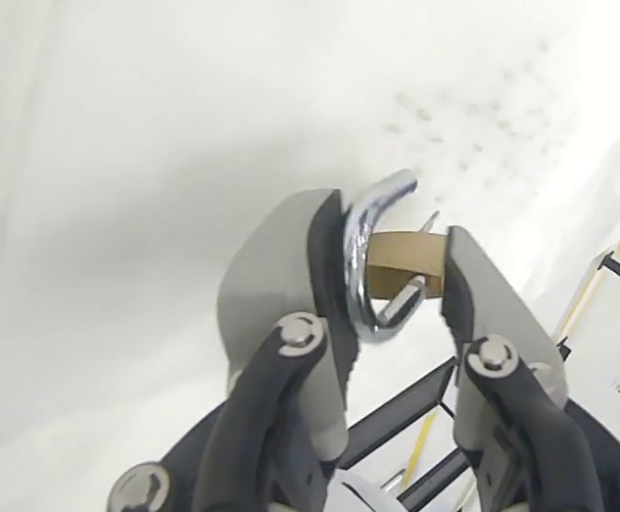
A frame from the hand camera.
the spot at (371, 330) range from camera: 12.4 centimetres
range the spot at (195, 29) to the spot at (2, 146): 4.4 centimetres
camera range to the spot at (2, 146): 10.0 centimetres
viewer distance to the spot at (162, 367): 16.7 centimetres
